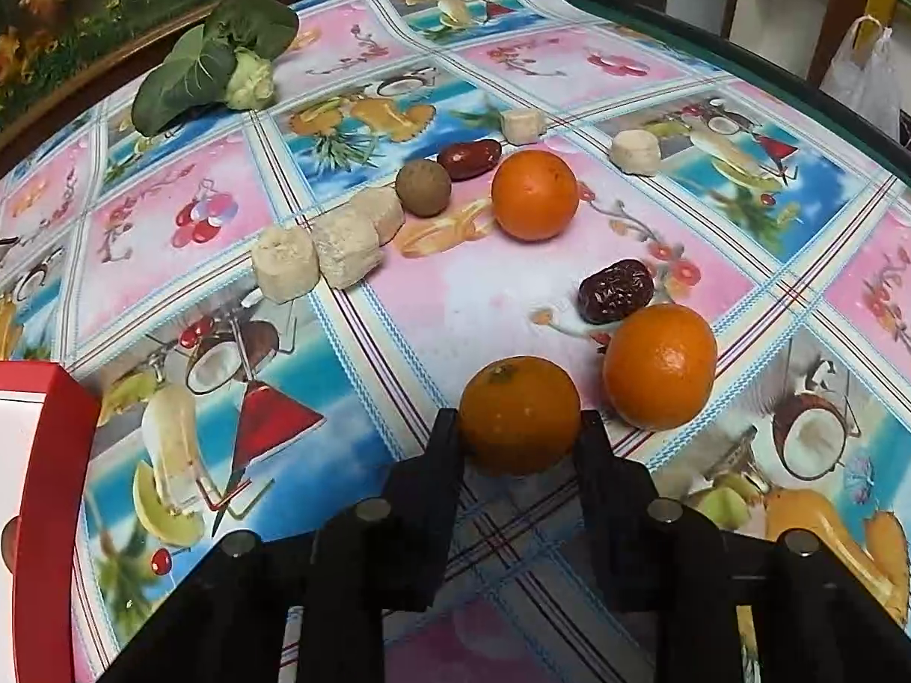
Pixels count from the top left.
For a loop over y counting up from 0 in top-left-origin pixel coordinates, which is reached first, the dark date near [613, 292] or the orange near [517, 411]?
A: the orange B: the dark date
=> B
If this photo were printed and then turned round through a full circle, which side would the dark date be on, right or left?
A: left B: right
=> B
